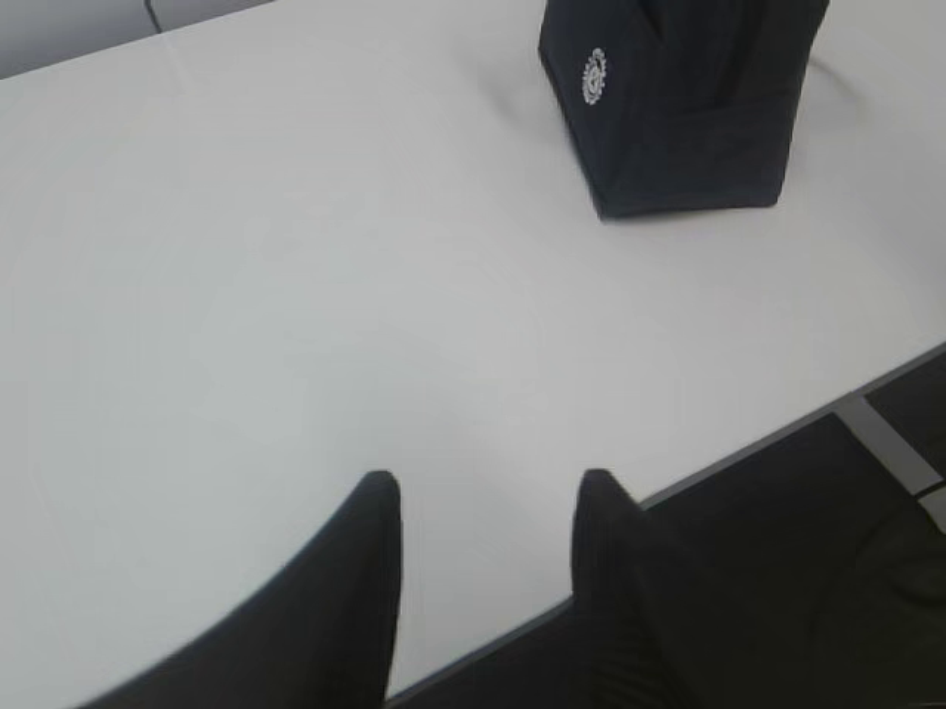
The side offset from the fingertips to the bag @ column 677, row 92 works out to 0.113 m right.
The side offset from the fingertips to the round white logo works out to 0.072 m right.
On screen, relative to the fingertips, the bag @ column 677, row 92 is higher.
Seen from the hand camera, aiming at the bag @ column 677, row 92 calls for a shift up.
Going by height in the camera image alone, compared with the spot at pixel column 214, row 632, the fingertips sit higher.
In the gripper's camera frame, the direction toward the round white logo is up.
